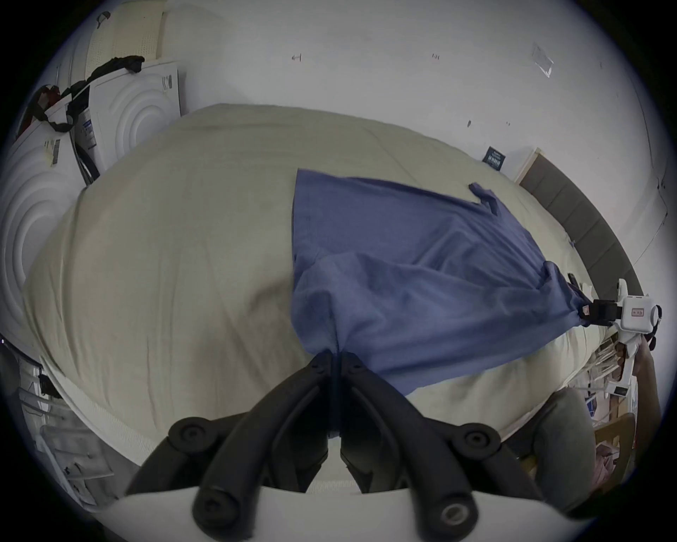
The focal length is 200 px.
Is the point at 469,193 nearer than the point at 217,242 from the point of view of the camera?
No

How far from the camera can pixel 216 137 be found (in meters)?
0.362

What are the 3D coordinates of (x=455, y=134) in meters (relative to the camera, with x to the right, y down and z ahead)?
(0.673, -0.793, 0.847)

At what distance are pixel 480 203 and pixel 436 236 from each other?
29.5cm

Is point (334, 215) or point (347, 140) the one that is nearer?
point (334, 215)

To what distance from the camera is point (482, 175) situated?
0.626 metres

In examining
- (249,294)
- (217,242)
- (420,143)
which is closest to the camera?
(249,294)

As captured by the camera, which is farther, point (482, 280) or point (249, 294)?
point (482, 280)

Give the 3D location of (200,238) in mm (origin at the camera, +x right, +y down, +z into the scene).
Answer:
(-163, -39, 197)

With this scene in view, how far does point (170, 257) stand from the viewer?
6.86 inches

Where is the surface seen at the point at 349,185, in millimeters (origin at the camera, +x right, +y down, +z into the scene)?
(17, -131, 287)

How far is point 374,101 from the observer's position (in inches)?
29.59

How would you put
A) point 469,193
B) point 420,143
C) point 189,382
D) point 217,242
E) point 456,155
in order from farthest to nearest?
1. point 456,155
2. point 420,143
3. point 469,193
4. point 217,242
5. point 189,382

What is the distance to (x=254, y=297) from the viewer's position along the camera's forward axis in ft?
0.567

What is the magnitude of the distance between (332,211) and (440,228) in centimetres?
16.3

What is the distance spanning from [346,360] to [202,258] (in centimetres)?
18.4

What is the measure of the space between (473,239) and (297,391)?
1.075ft

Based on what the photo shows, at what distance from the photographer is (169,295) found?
0.152 metres

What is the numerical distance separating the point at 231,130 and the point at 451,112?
42.64 inches

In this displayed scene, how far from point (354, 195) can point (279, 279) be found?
0.169 meters

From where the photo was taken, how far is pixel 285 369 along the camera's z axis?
0.469ft

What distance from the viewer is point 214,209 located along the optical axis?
22.6 cm

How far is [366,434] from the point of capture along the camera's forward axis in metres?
0.063
